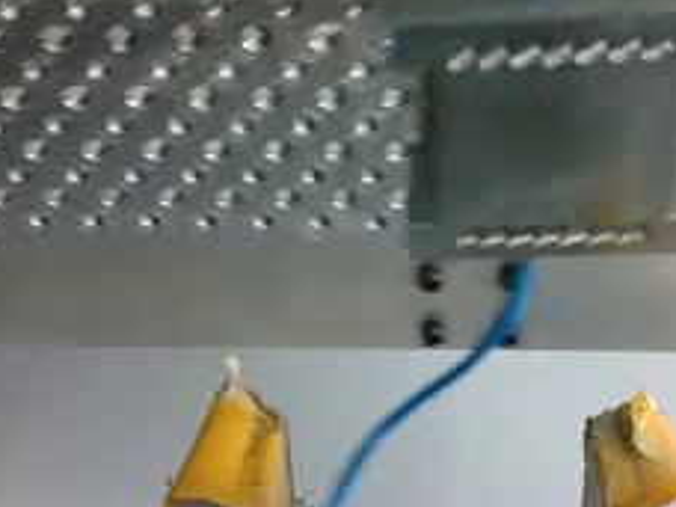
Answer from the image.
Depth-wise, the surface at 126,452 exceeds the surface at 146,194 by 17.5 inches.
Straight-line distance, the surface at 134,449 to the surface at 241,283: 18.4 inches.
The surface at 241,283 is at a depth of 13.5 inches.
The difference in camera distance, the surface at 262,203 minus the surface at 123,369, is -18.9 inches.
